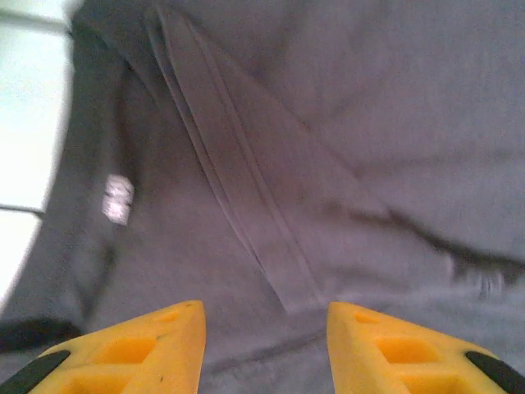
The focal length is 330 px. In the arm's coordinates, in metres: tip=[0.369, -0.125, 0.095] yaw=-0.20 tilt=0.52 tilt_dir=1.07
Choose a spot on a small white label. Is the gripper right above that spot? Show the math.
Small white label: pixel (119, 199)
Spot straight below the gripper: (237, 264)
Offset right in the picture: about -0.064 m
Offset up in the picture: about 0.036 m
Picture right, in the arm's axes = (cos(yaw), sin(yaw)) = (cos(-0.20), sin(-0.20)) = (0.980, -0.199)
Picture up, in the arm's axes = (-sin(yaw), cos(yaw)) = (0.199, 0.980)
Move = offset right * picture right + offset up * picture up = -0.064 * (0.980, -0.199) + 0.036 * (0.199, 0.980) = (-0.056, 0.048) m
New position = tip + move = (0.369, -0.125) + (-0.056, 0.048) = (0.313, -0.077) m
Distance to move = sqrt((-0.056)^2 + 0.048^2) = 0.074 m
Lined up (within 0.02 m)? 0.074 >= 0.02, so no
